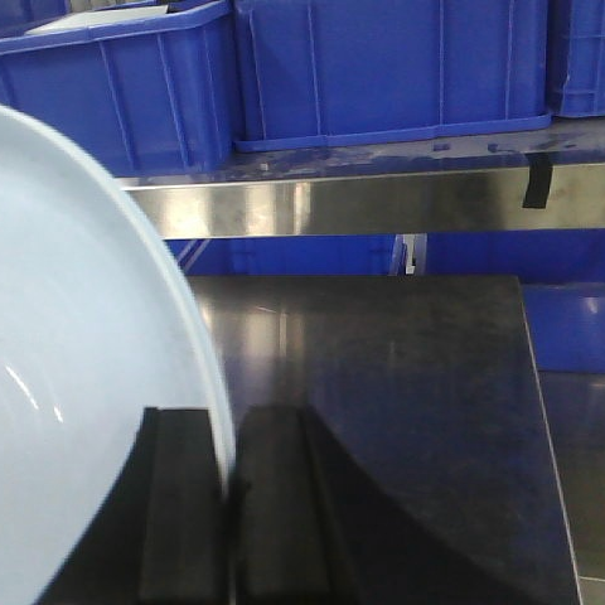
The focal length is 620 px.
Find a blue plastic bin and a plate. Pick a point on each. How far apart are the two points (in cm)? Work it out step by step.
Blue plastic bin: at (339, 72), depth ≈ 70.5 cm
Plate: at (11, 311), depth ≈ 15.9 cm
Gap in the image plane ≈ 30.3 cm
Depth gap = 70.5 - 15.9 = 54.6 cm
Straight-line distance = √(gap in the image plane² + depth gap²) = √(30.3² + 54.6²) = 62.4 cm
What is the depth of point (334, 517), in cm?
8.1
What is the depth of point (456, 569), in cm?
7.1
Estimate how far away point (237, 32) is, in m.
0.71
